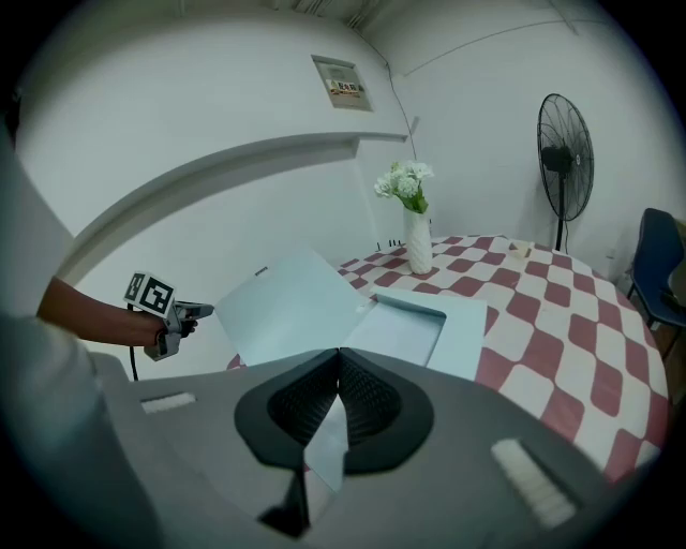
**Question:** how far between the point at (399, 303) and the point at (230, 230)
[centimeters] Leave out the unit.
**Answer:** 93.3

**Question:** Depth estimate for the point at (312, 202), please. [centimeters] Leave out the unit.
**Answer:** 104.9

**Question:** I'd like the distance from the camera to the point at (308, 151). [centimeters] Leave out the unit.
**Answer:** 96.5

**Question:** Measure the straight-line distance from the point at (385, 276) to the point at (312, 202). [centimeters] Leave out the unit.
**Answer:** 79.3

